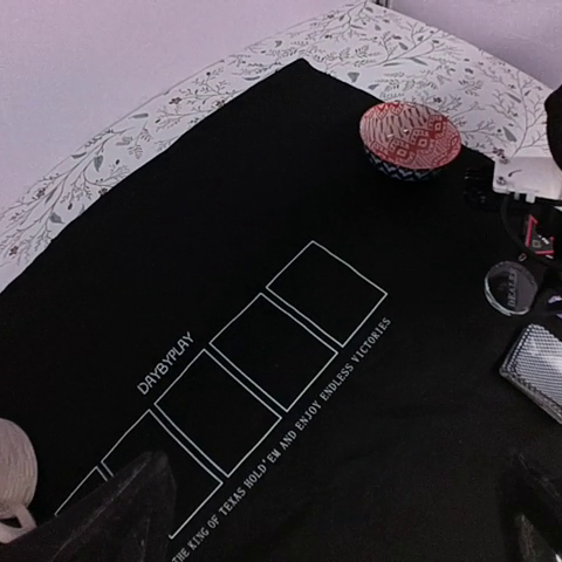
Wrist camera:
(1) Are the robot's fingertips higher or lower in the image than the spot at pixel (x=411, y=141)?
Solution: lower
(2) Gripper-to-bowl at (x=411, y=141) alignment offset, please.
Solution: right: 9.5 centimetres / up: 3.6 centimetres
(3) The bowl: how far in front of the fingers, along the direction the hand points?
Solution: 43.6 centimetres
